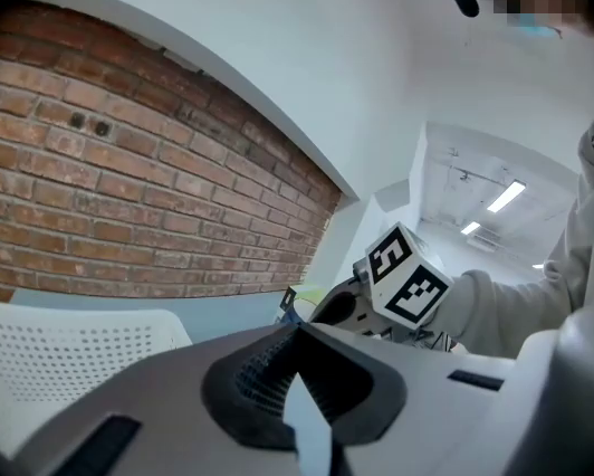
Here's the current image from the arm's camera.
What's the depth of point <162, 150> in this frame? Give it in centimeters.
34.0 cm
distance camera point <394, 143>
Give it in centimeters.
86.1 cm
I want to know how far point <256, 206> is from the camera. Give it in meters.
0.624 m
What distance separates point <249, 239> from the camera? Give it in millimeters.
658 mm
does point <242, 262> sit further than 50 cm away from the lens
yes
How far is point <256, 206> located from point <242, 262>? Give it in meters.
0.234 m
